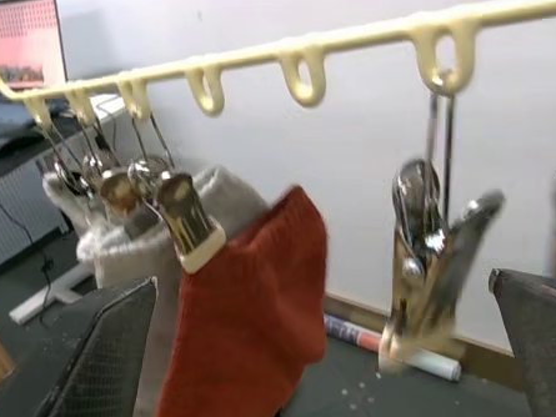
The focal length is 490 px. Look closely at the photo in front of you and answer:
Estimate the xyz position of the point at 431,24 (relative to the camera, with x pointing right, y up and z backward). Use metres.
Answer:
(0.037, 0.044, -0.119)

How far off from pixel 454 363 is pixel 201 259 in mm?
1026

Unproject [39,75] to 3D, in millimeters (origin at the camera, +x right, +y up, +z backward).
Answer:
(-558, 310, -1156)

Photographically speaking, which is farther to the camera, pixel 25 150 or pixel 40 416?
pixel 25 150

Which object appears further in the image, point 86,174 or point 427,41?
point 86,174

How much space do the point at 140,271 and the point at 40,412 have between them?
6.42 inches

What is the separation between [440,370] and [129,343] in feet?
3.655

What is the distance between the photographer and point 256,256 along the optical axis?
218 millimetres

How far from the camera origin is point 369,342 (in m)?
1.133

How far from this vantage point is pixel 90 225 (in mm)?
225

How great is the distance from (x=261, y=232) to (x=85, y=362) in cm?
15.9

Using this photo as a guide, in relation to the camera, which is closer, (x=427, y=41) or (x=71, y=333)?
(x=71, y=333)

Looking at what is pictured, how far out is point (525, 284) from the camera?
0.095m

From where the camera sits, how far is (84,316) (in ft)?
0.255

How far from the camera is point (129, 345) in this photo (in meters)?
0.087

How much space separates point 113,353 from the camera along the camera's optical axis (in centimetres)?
7.9

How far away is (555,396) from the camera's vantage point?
8.1 cm
